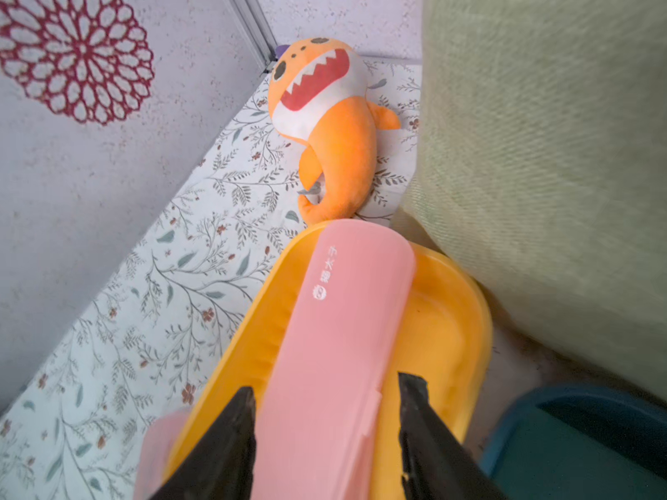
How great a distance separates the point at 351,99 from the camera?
0.943 feet

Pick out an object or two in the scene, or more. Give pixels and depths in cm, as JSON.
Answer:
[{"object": "pink pencil case", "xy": [345, 311], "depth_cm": 20.5}, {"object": "yellow tub", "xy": [450, 328], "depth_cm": 23.4}]

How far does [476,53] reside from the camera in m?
0.11

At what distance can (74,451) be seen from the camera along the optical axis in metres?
0.31

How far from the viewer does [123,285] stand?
0.39m

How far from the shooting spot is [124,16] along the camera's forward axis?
1.213 ft

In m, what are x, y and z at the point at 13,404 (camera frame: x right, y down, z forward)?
(-0.434, 0.195, 0.368)

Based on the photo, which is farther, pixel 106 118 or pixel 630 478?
pixel 106 118

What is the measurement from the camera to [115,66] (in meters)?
0.38

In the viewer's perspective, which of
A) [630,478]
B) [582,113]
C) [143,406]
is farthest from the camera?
[143,406]

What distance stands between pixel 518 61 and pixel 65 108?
0.51 m

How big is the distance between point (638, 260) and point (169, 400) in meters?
0.37

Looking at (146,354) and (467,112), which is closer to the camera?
(467,112)

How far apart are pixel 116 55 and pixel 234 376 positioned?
0.44m

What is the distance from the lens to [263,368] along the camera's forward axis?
25.4cm

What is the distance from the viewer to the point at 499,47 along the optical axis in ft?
0.32

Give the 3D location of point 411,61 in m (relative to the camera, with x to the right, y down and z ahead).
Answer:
(0.110, -0.250, 0.396)

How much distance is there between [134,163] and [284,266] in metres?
0.37
